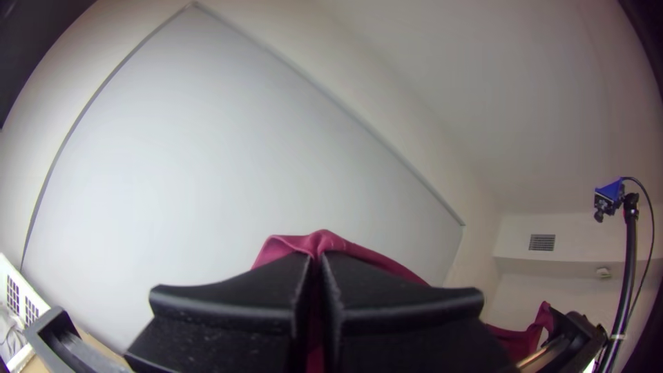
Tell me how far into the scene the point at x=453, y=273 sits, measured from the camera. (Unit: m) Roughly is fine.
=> 1.19
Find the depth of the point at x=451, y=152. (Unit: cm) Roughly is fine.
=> 122
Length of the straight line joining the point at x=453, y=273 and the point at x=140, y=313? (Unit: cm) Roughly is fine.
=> 156
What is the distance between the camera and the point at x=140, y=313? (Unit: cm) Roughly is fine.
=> 57
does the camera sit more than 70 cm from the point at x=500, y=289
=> yes
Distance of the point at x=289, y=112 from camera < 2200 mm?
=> yes
